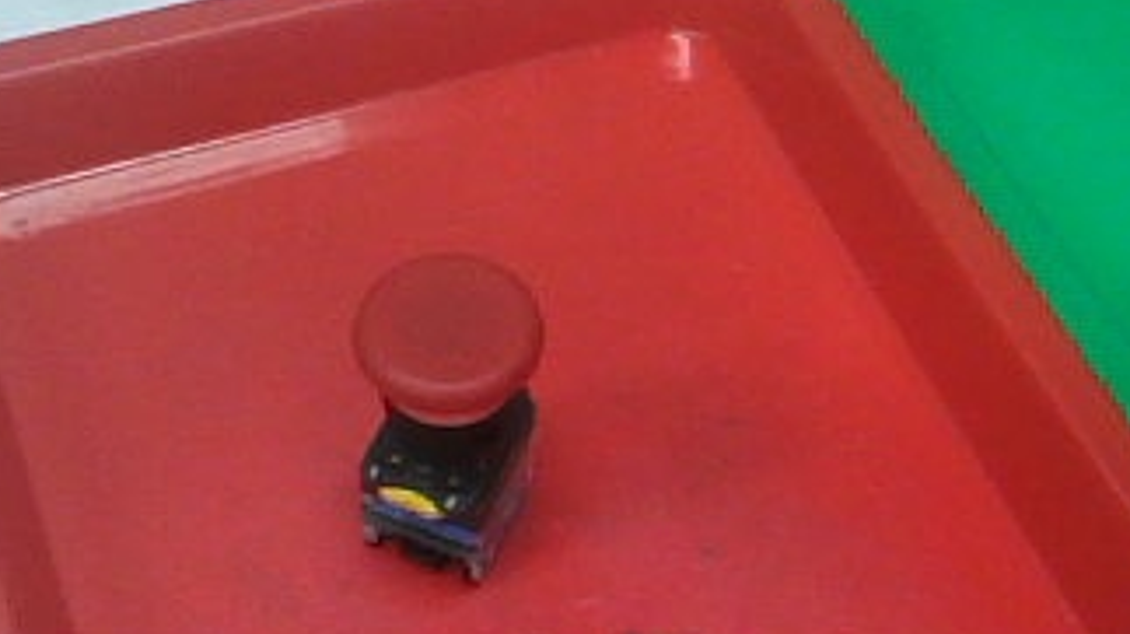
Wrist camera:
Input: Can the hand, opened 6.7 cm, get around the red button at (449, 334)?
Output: Yes
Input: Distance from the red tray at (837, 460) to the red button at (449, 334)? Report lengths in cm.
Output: Somewhere around 12.2 cm.
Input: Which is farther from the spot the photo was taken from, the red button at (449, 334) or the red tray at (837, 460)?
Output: I'd go with the red tray.
